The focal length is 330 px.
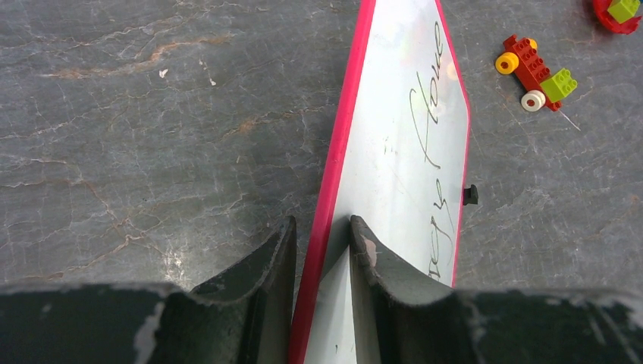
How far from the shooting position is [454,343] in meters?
0.036

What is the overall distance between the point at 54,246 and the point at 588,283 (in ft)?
1.988

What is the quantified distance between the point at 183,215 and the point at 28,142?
141mm

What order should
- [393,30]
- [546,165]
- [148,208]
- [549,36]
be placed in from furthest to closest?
[549,36]
[546,165]
[148,208]
[393,30]

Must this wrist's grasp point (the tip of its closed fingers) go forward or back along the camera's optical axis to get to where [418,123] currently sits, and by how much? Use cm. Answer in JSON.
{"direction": "forward", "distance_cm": 8.7}

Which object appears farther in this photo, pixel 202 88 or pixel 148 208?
pixel 202 88

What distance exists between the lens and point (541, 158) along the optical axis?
452mm

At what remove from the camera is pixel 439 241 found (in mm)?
295

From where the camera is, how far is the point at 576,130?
48.4 cm

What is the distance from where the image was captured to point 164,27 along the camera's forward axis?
0.333 m

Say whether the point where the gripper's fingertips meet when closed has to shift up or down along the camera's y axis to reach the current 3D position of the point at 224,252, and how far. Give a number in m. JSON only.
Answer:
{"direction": "down", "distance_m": 0.047}

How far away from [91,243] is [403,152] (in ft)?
0.888

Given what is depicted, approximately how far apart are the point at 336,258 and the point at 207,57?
0.289 m

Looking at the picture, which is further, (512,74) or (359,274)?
(512,74)

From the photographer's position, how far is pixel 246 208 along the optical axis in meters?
0.323

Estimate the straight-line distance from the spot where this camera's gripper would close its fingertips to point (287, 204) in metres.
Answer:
0.191

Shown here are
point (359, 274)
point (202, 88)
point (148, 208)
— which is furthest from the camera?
point (202, 88)

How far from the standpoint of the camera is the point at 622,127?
517mm

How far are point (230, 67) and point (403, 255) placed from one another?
0.861ft

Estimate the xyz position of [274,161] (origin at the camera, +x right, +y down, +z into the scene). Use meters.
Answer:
(-0.054, -0.023, 0.341)

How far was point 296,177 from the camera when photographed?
1.130ft

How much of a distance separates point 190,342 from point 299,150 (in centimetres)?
31.6

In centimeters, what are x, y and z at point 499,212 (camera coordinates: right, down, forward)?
(21.9, 3.7, 41.3)

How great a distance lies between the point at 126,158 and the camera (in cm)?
30.0

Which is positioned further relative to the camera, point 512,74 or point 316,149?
point 512,74

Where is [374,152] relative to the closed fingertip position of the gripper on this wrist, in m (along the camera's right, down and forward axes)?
(0.027, -0.035, 0.024)

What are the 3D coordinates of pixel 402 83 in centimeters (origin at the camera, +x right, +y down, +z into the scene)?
(4.8, -6.3, 20.6)
